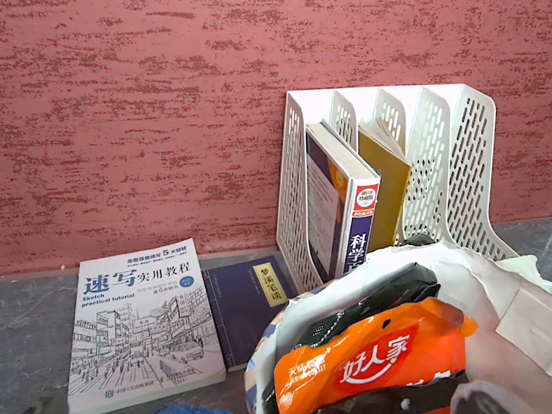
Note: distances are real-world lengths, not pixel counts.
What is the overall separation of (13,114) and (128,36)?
0.194 metres

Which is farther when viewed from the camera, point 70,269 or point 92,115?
point 70,269

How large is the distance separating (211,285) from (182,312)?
7.2cm

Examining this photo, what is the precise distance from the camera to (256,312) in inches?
24.09

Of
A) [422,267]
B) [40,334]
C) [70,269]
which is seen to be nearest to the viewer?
[422,267]

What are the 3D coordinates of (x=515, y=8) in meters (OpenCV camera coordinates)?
(0.386, -0.303, 0.652)

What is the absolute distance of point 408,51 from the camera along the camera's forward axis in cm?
64.6

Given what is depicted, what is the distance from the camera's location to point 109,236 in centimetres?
68.8

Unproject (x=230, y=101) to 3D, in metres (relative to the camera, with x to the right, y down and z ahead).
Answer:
(-0.071, -0.154, 0.616)

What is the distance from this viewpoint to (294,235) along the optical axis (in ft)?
2.187

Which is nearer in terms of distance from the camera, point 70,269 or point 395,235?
point 395,235

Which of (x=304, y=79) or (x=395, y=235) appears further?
(x=304, y=79)

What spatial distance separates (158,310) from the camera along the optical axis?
59.3 centimetres

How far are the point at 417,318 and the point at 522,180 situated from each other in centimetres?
68.8

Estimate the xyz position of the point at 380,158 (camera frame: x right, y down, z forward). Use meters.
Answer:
(0.147, -0.067, 0.576)

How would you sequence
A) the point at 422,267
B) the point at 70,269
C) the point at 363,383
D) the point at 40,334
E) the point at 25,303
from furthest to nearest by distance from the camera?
the point at 70,269
the point at 25,303
the point at 40,334
the point at 422,267
the point at 363,383

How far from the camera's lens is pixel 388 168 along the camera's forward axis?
0.564 metres

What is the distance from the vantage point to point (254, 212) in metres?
0.737

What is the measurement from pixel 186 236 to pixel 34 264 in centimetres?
25.7

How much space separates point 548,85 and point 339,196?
53.9 centimetres

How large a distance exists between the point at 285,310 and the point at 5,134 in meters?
0.510

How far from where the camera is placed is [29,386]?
50.1cm

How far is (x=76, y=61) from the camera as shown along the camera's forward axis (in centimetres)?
53.1
